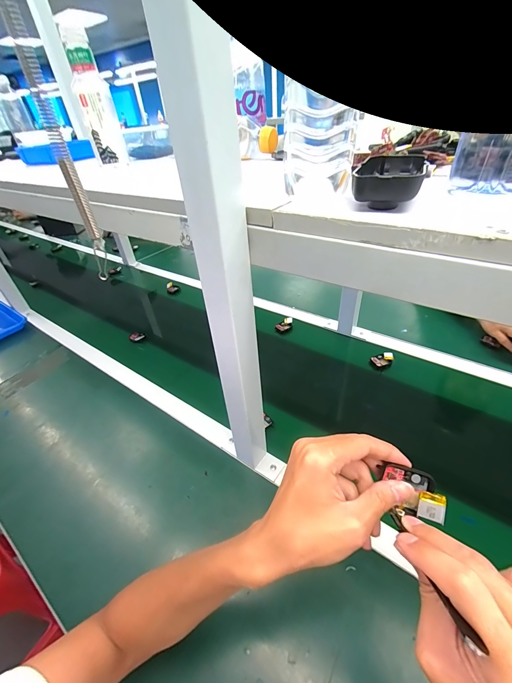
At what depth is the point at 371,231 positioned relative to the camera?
0.224 m

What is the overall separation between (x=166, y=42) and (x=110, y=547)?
576 mm

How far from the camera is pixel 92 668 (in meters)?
0.258

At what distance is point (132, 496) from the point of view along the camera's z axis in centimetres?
48.5

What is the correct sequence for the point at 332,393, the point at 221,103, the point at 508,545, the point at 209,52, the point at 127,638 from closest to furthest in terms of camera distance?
1. the point at 209,52
2. the point at 221,103
3. the point at 127,638
4. the point at 508,545
5. the point at 332,393

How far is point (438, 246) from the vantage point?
203 mm

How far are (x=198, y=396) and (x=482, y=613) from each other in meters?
0.667

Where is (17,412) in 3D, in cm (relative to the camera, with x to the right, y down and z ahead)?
(-51.9, 15.3, 63.6)

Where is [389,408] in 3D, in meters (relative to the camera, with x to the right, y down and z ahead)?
(0.388, 0.196, 0.850)

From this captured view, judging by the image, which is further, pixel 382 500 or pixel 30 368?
pixel 30 368

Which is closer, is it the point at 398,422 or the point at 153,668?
the point at 153,668

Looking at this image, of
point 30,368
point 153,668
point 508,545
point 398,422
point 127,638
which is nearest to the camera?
point 127,638

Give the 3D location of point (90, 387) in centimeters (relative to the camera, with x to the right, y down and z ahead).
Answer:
(-38.3, 10.7, 67.7)

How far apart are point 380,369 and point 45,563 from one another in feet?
2.268

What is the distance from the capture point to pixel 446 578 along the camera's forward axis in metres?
0.159

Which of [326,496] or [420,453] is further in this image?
[420,453]

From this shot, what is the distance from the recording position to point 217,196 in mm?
244

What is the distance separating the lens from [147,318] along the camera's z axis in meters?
1.357

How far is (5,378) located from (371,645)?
88.5cm

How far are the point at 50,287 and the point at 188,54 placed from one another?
4.186ft

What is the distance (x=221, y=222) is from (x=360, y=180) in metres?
0.117

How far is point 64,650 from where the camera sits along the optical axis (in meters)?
0.262

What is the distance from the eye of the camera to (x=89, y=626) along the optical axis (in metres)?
0.292
